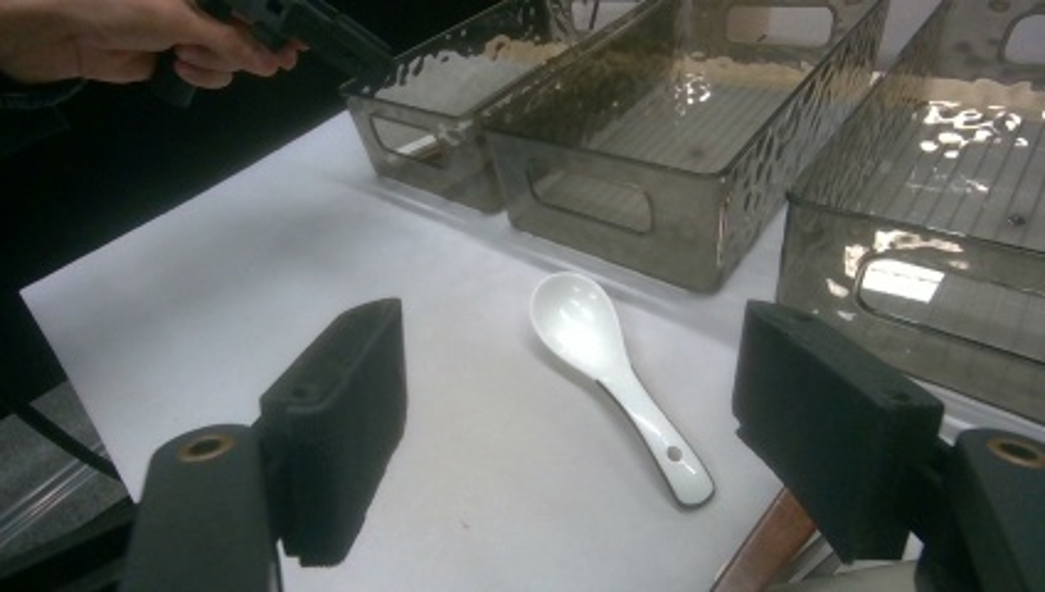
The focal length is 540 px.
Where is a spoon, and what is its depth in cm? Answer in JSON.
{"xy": [570, 304], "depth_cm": 28.6}
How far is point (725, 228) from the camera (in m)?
0.261
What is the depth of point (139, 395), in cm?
32.5
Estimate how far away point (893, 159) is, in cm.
33.5
